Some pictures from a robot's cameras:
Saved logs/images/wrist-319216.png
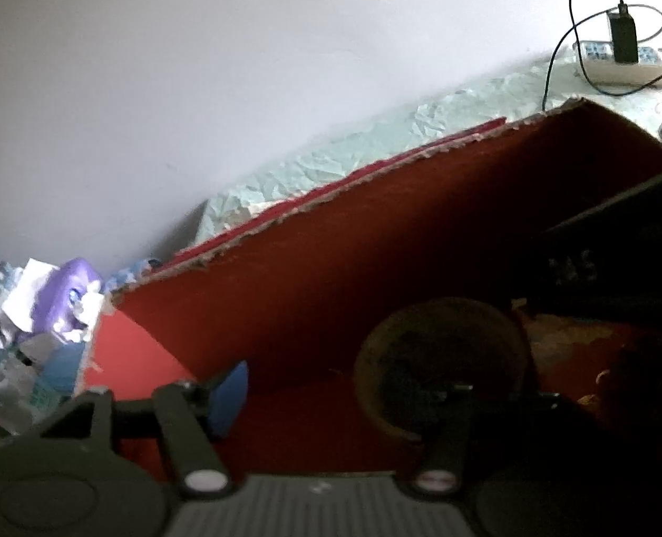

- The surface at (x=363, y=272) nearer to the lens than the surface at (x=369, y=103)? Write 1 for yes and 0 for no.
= 1
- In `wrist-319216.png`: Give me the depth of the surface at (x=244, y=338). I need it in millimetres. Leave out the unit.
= 235
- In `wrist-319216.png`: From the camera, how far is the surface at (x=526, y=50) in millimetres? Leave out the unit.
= 494
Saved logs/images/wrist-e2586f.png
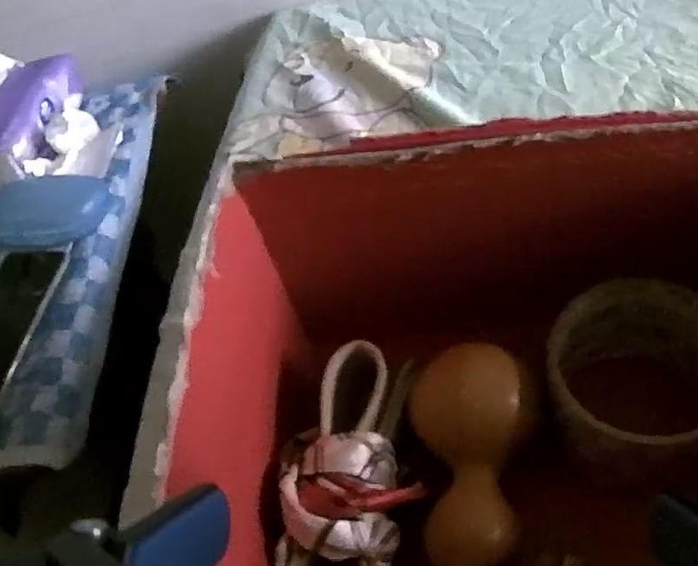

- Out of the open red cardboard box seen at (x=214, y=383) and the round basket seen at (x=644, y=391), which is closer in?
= open red cardboard box
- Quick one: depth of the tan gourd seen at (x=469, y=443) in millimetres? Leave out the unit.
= 253
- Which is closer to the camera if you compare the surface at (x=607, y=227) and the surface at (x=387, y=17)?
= surface at (x=607, y=227)
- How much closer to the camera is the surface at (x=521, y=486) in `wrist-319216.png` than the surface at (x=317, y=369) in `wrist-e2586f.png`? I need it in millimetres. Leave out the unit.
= 277
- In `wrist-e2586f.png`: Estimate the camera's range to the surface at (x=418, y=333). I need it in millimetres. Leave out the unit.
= 326
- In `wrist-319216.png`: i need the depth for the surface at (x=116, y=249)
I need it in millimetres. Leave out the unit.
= 627
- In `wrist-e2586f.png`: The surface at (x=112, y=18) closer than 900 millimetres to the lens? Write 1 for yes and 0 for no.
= 1
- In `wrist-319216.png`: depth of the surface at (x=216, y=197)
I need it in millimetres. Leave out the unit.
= 567
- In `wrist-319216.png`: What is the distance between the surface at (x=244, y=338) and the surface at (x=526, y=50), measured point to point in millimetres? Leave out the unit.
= 590
